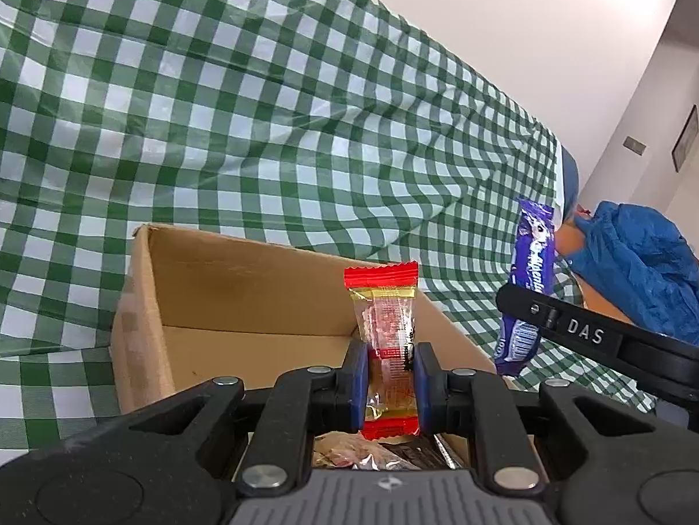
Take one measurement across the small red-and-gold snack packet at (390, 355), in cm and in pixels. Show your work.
True span ≈ 6.3 cm
Edges: (380, 266), (399, 435)
Span in the image = √((399 - 380)² + (435 - 266)²) = 170 px
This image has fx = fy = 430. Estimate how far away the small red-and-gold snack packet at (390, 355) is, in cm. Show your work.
Depth = focal length · true span / span in the image = 430 · 6.3 / 170 = 15.9 cm
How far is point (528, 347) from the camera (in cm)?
24.3
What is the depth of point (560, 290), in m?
1.144
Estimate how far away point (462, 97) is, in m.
0.877
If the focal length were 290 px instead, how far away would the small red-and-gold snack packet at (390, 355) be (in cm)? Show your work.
Depth = focal length · true span / span in the image = 290 · 6.3 / 170 = 10.7 cm
